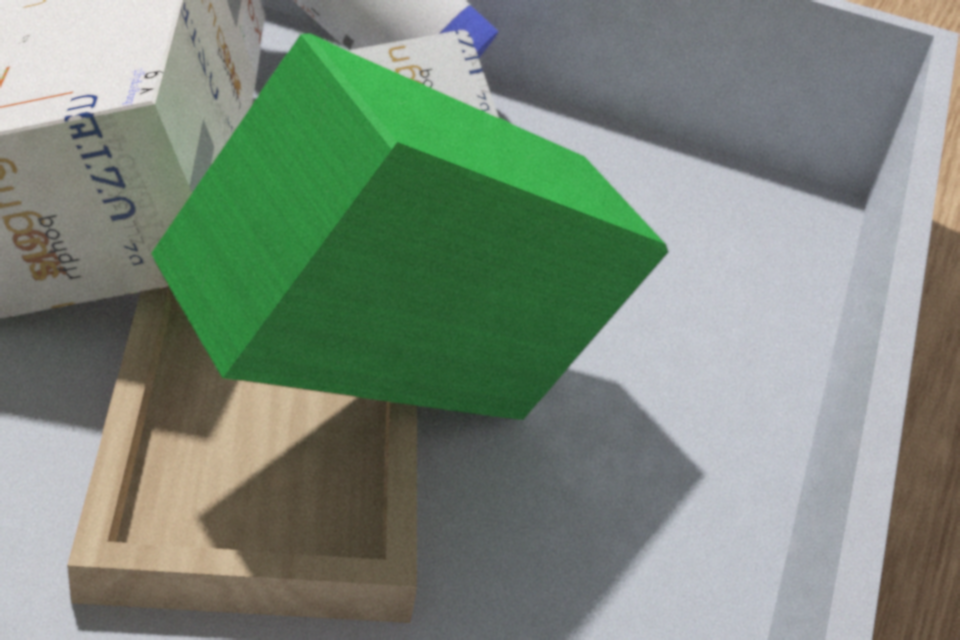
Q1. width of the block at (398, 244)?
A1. 8.2cm

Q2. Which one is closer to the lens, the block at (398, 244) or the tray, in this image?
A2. The block

